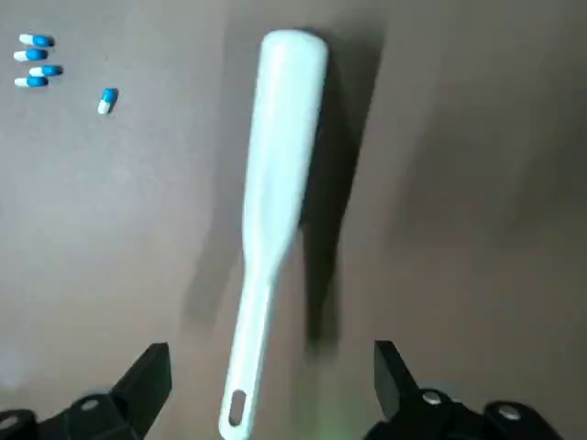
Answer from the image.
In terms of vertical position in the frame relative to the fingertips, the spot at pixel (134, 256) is further up.
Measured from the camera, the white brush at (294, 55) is 20.7cm away.
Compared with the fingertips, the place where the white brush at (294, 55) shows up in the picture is higher.
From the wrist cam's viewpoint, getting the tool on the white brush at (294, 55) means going up.
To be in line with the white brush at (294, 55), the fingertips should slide 0.8cm right.
